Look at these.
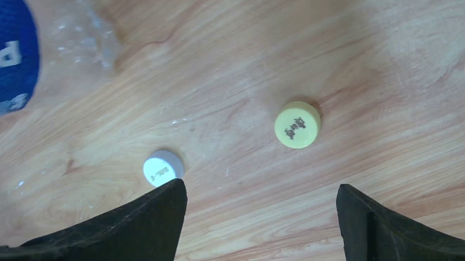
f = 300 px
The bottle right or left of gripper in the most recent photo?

left

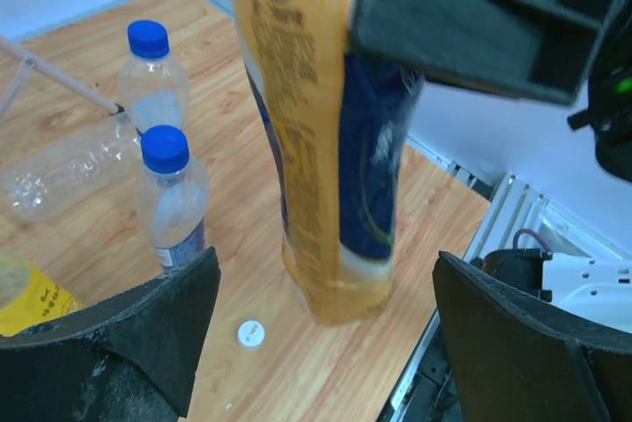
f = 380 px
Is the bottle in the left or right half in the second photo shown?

left

